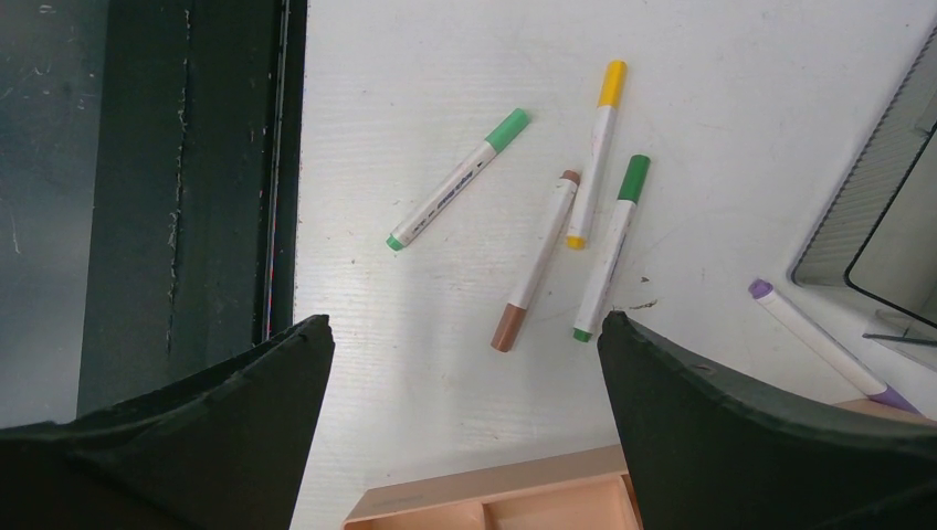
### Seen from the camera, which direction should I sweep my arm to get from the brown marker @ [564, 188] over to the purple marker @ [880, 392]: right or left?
right

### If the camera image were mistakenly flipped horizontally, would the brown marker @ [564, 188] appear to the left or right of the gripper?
left

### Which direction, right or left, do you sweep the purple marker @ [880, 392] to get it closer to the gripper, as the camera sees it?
left

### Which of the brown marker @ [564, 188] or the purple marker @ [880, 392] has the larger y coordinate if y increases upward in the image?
the brown marker

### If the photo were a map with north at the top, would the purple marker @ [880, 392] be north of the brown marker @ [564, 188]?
no

